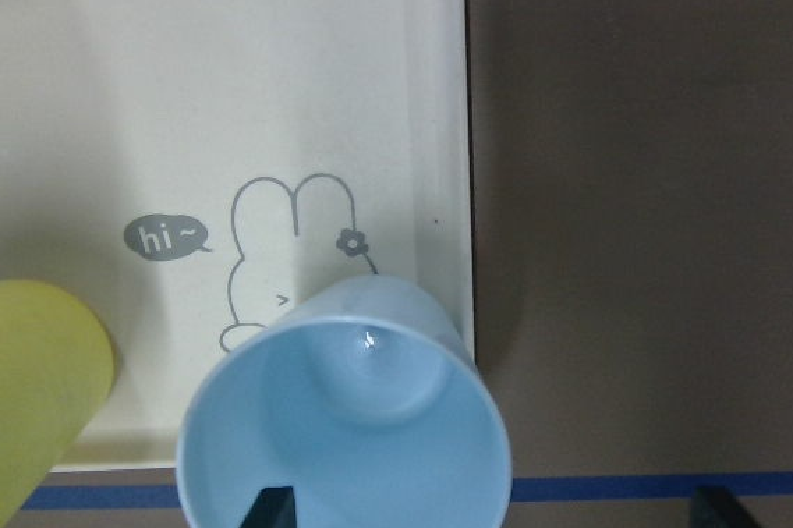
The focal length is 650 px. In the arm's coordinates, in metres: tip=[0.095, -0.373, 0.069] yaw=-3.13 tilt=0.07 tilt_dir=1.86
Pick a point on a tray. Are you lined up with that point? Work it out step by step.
Tray: at (233, 107)
Where the gripper would land: (499, 499)
Error right in the image ≈ -0.080 m
Error up in the image ≈ 0.101 m
Image right, in the arm's axes = (cos(yaw), sin(yaw)) = (cos(-3.13), sin(-3.13)) = (-1.000, -0.012)
Image up, in the arm's axes = (-sin(yaw), cos(yaw)) = (0.012, -1.000)
Move = error right × image right + error up × image up = -0.080 × (-1.000, -0.012) + 0.101 × (0.012, -1.000) = (0.081, -0.100) m
Target = tip + move = (0.095, -0.373) + (0.081, -0.100) = (0.176, -0.473) m
Length of the move = √(0.081² + (-0.100)²) = 0.129 m
Lined up (within 0.02 m)? 0.129 ≥ 0.02, so no
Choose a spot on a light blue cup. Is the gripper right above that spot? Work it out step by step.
Light blue cup: at (357, 404)
Where the gripper would land: (499, 499)
Error right in the image ≈ -0.045 m
Error up in the image ≈ -0.003 m
Image right, in the arm's axes = (cos(yaw), sin(yaw)) = (cos(-3.13), sin(-3.13)) = (-1.000, -0.012)
Image up, in the arm's axes = (-sin(yaw), cos(yaw)) = (0.012, -1.000)
Move = error right × image right + error up × image up = -0.045 × (-1.000, -0.012) + (-0.003) × (0.012, -1.000) = (0.045, 0.004) m
Target = tip + move = (0.095, -0.373) + (0.045, 0.004) = (0.140, -0.369) m
Length of the move = √(0.045² + 0.004²) = 0.045 m
Lined up (within 0.02 m)? 0.045 ≥ 0.02, so no
